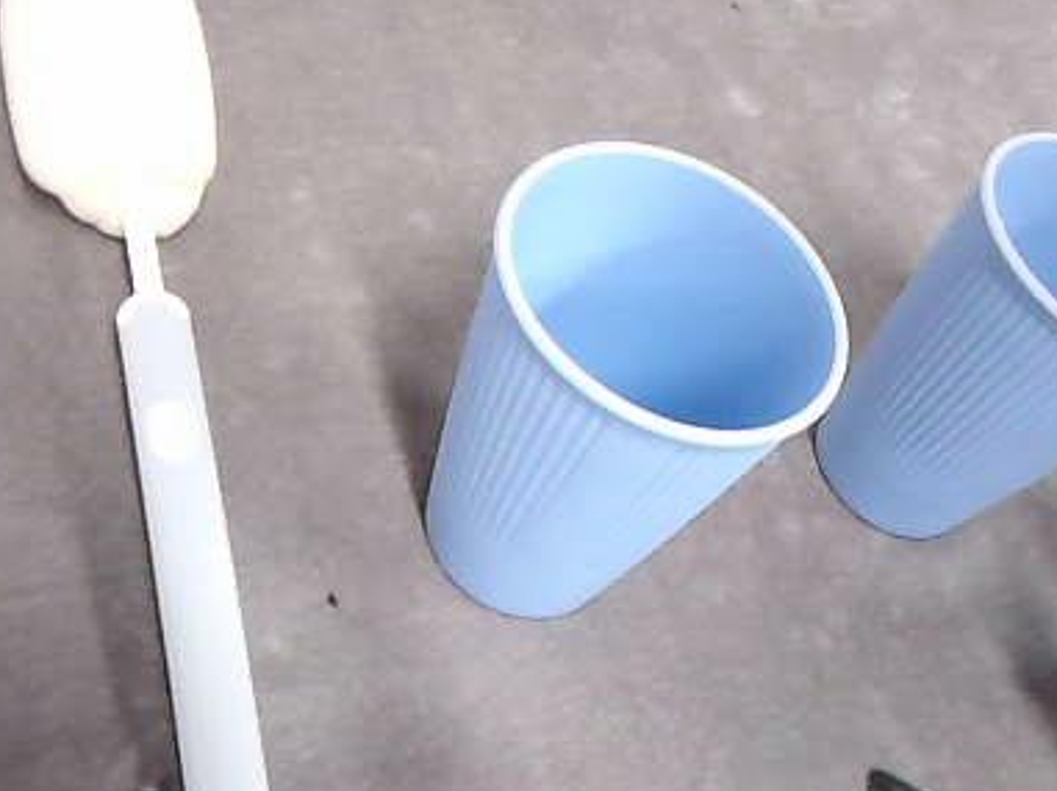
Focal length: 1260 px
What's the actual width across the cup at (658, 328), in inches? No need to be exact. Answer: To grasp the cup at (658, 328), the gripper must open about 3 inches.
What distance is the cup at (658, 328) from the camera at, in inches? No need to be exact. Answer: Looking through the camera, the cup at (658, 328) is about 13 inches away.
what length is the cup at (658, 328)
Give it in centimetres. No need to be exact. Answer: Measured along its longest side, the cup at (658, 328) is about 11 centimetres.
